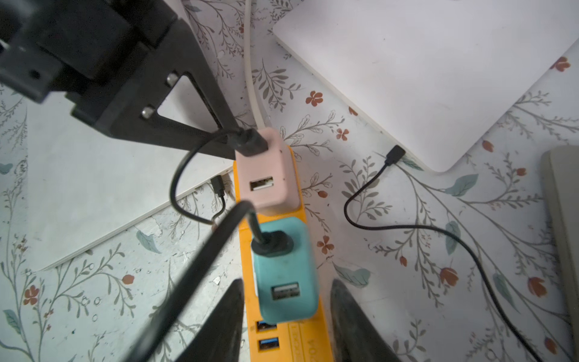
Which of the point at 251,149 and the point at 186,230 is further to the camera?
the point at 186,230

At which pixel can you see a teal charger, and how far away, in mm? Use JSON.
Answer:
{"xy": [282, 272], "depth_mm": 94}

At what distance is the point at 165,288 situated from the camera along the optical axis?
170 millimetres

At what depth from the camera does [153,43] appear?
0.097 metres

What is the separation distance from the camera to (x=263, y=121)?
0.663 ft

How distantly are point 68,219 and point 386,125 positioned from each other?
297 mm

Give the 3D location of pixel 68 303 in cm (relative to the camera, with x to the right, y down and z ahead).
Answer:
(-19.1, 10.3, 17.7)

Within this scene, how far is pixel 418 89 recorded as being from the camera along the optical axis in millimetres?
176

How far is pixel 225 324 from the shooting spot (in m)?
0.069

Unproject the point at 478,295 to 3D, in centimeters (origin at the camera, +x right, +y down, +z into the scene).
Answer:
(13.2, 7.6, 13.9)

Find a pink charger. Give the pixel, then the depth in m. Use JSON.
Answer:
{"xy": [266, 175], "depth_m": 0.103}

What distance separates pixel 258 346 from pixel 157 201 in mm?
139

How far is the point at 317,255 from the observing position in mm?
161

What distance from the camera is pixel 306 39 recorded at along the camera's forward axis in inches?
8.20

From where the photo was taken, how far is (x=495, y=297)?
12.7cm

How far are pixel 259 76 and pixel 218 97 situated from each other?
0.103 metres

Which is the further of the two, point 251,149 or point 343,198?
point 343,198

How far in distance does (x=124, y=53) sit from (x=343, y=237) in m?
0.169

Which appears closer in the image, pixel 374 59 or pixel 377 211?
pixel 377 211
